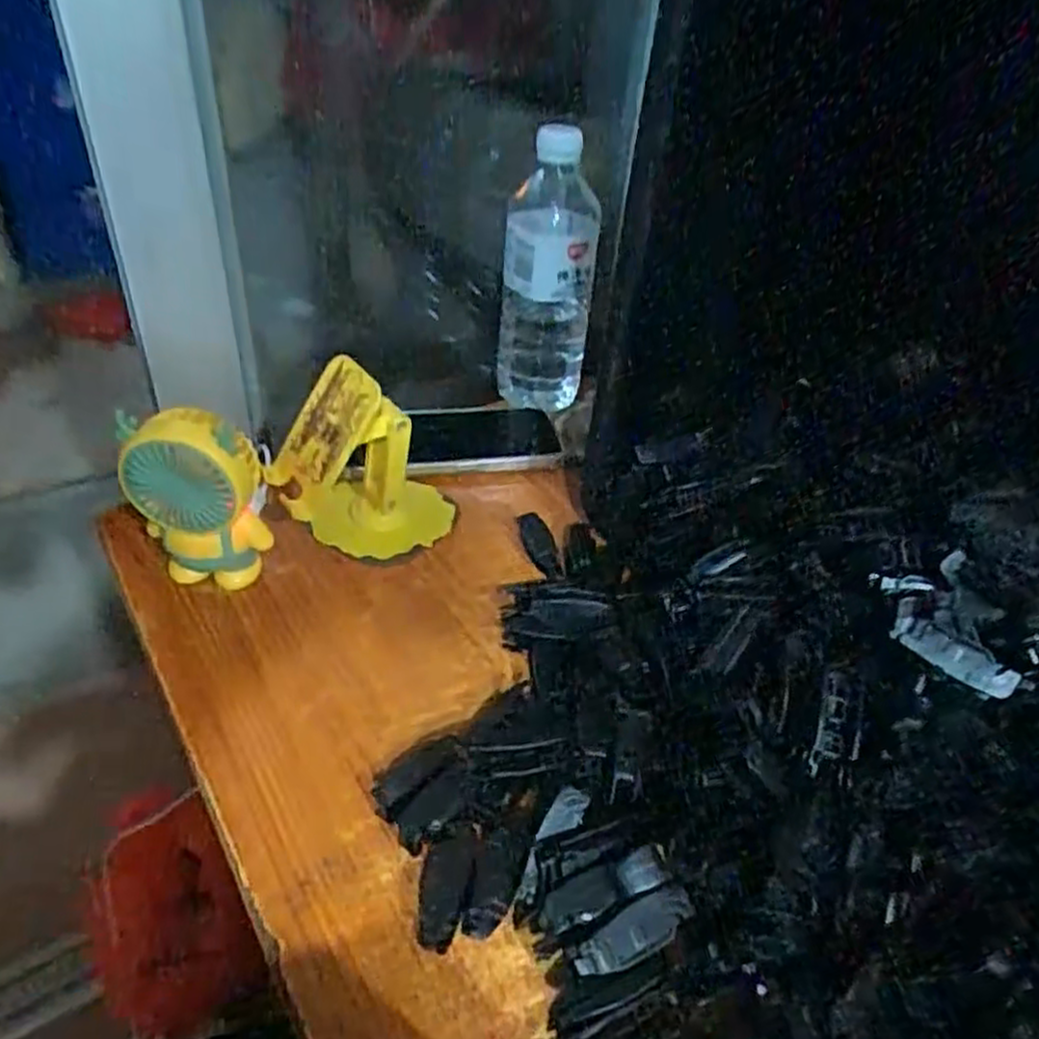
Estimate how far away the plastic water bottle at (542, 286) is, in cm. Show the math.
Endpoints: (561, 123), (537, 410)
Actual size ≈ 23.0 cm
Size in pixels = sqrt((561 - 537)^2 + (410 - 123)^2) = 288 px
Focal length ≈ 760 px
Depth = focal length * actual size / size in pixels = 760 * 23.0 / 288 = 60.7 cm
